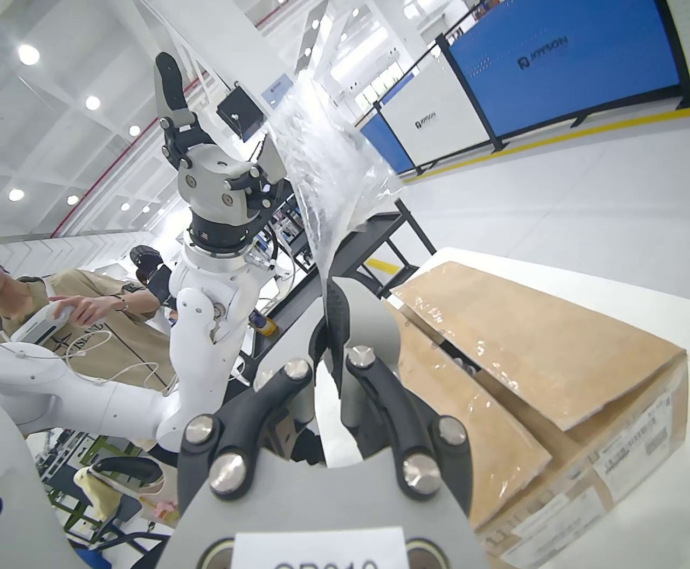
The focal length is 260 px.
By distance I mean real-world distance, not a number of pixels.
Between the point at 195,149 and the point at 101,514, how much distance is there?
54.62 inches

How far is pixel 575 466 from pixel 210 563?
244 millimetres

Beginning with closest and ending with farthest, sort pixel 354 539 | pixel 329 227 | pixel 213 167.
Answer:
pixel 354 539
pixel 329 227
pixel 213 167

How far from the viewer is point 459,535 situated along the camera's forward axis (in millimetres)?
46

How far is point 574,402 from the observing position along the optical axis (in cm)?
16.7

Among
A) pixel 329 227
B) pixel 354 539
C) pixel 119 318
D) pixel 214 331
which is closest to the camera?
pixel 354 539

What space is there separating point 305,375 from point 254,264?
262 millimetres

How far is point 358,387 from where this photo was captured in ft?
0.267

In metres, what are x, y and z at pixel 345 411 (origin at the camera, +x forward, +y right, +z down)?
(0.089, 0.002, 0.045)

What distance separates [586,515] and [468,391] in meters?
0.155

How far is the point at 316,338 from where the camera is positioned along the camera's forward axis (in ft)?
0.335

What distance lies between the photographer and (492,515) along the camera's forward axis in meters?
0.170

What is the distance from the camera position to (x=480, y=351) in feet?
0.795

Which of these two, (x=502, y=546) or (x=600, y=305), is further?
(x=600, y=305)

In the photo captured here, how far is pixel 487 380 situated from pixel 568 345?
77mm

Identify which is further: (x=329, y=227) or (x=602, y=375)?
(x=602, y=375)

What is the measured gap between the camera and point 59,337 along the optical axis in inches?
26.52

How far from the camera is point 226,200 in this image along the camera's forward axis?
234mm

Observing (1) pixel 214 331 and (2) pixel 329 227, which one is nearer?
(2) pixel 329 227

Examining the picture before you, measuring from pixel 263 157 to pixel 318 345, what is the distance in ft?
0.540

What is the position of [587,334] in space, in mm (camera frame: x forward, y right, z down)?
(204, 206, 43)

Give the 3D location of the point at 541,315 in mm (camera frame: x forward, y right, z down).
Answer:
(245, 196, 32)

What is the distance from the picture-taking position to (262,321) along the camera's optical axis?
979 millimetres
